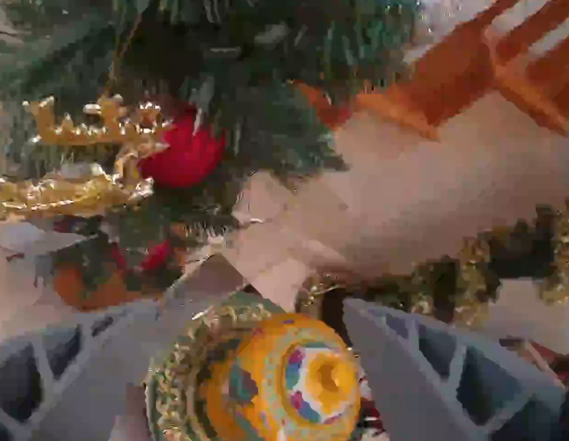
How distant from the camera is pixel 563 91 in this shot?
837 millimetres

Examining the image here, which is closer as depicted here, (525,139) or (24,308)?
(525,139)

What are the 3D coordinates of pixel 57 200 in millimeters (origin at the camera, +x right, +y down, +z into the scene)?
(-130, -10, 244)

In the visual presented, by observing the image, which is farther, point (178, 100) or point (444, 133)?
point (444, 133)

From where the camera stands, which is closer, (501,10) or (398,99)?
(501,10)

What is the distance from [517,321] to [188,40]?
4.266 ft

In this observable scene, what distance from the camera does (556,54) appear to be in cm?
81.1

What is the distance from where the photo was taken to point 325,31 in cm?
18.9

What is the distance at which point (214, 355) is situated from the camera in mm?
567

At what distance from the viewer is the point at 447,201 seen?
111.2cm

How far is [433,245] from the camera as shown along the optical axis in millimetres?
1232

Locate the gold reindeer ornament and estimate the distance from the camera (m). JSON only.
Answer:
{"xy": [90, 196], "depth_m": 0.251}

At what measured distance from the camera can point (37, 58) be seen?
0.21 metres

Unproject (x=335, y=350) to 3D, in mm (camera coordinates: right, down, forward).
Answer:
(52, 131, 452)

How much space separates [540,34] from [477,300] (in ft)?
1.97

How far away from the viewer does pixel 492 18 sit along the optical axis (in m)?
0.77

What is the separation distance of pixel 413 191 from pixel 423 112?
0.810 feet

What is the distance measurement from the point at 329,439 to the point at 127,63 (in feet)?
1.26
